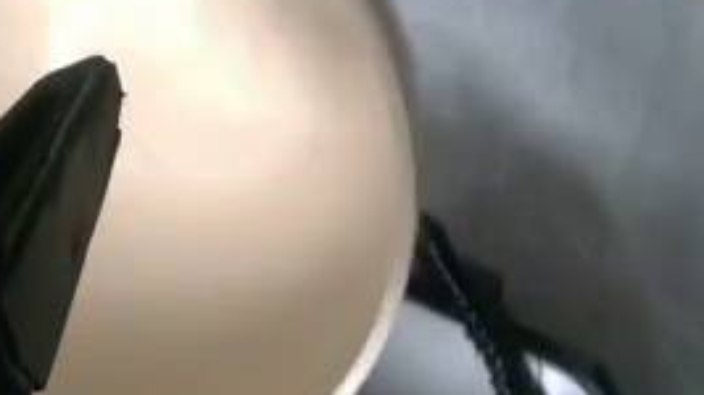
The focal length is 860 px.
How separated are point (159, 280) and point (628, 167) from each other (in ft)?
1.809

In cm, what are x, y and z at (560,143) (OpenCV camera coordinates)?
(17.9, -4.7, 73.4)

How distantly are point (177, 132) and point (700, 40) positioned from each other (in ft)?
1.802

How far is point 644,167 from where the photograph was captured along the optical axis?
0.709m

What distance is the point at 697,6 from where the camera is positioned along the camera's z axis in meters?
0.663

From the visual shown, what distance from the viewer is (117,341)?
0.777ft

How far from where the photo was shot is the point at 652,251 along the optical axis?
0.722 metres

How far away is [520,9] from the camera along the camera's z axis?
2.387ft

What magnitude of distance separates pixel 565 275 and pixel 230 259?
1.822 ft

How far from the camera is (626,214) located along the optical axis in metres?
0.727

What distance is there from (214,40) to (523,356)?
1.112ft

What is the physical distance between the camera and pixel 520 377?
0.498 metres

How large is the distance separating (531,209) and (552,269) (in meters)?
0.055

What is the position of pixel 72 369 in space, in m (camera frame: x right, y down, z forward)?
(-0.071, 0.043, 0.230)

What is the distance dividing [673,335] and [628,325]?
0.036 metres

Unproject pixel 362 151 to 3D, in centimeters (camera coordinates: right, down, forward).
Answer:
(0.3, -1.2, 21.5)

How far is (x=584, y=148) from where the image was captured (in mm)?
726

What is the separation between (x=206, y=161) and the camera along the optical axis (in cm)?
24.3
